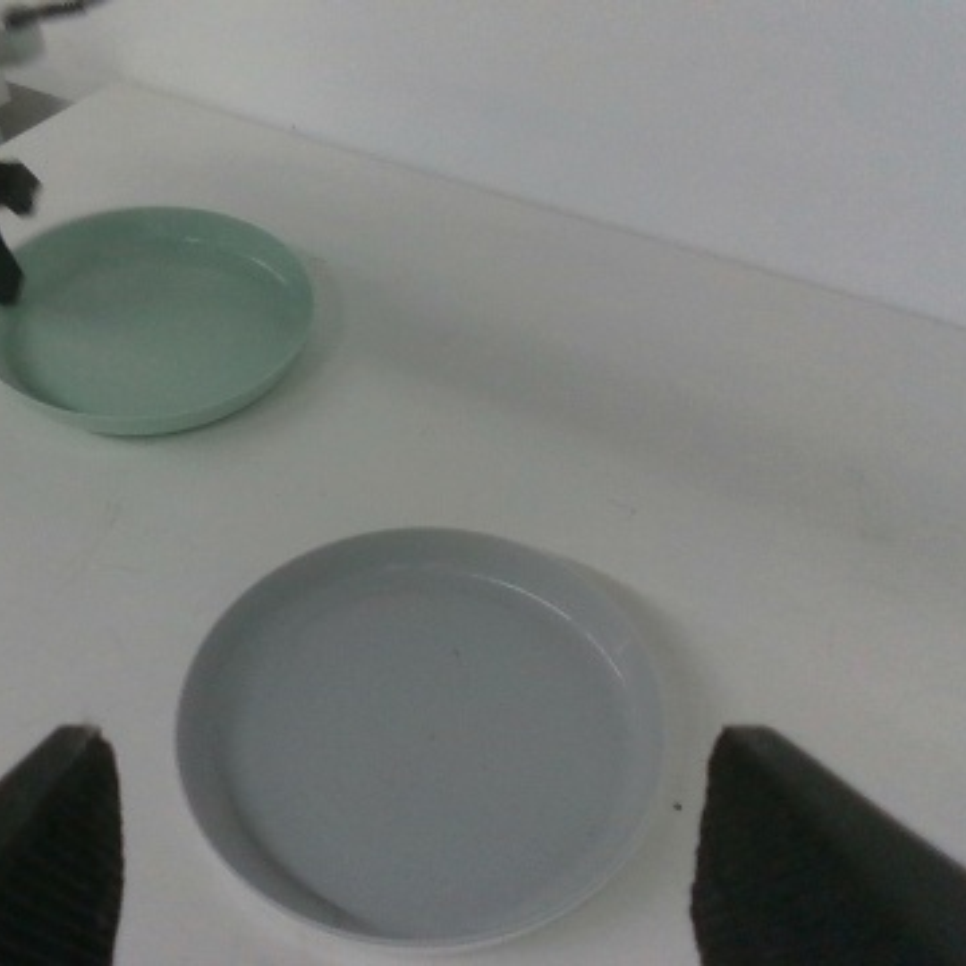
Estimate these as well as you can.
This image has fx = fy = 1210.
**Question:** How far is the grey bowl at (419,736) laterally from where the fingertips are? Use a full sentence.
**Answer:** With respect to the gripper tips, the lateral displacement of the grey bowl at (419,736) is 1.9 centimetres to the right.

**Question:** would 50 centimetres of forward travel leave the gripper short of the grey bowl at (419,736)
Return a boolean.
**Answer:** false

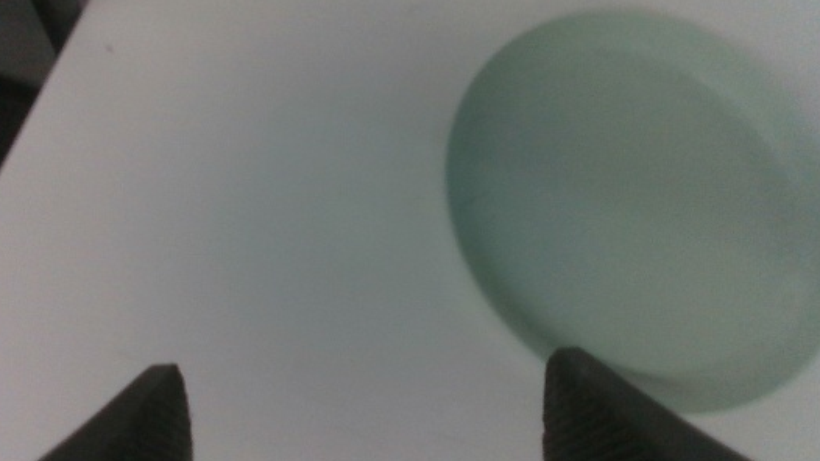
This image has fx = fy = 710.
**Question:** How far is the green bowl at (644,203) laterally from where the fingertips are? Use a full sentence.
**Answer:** With respect to the gripper tips, the lateral displacement of the green bowl at (644,203) is 13.6 centimetres to the right.

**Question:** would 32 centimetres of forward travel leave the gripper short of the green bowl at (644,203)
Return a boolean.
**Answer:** false

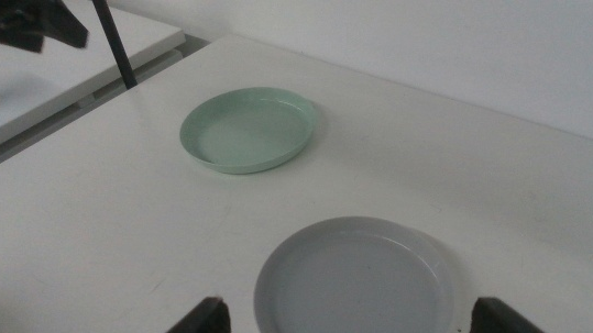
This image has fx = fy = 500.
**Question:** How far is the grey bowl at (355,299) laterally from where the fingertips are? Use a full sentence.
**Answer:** With respect to the gripper tips, the lateral displacement of the grey bowl at (355,299) is 2.1 centimetres to the right.

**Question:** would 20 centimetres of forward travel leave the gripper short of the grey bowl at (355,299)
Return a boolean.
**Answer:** true

